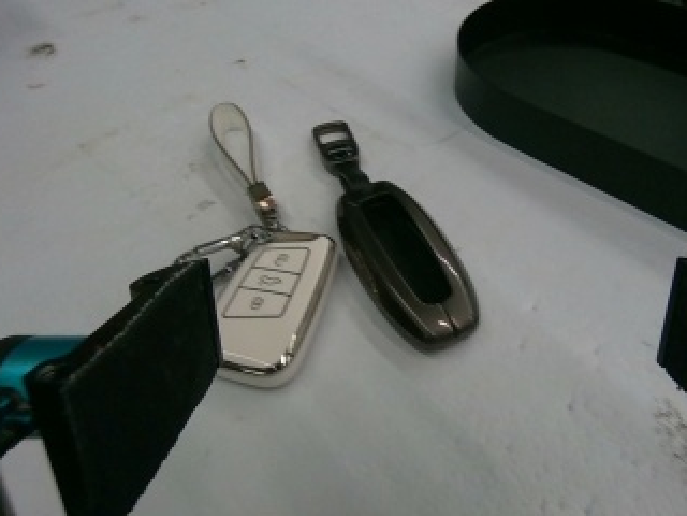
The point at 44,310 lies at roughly 20.4 cm from the camera.
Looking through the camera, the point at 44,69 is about 34.7 cm away.
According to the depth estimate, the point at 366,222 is 19.9 cm from the camera.
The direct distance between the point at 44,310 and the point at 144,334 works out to 16.3 cm.
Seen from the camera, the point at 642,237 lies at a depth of 20.1 cm.
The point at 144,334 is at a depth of 7.1 cm.
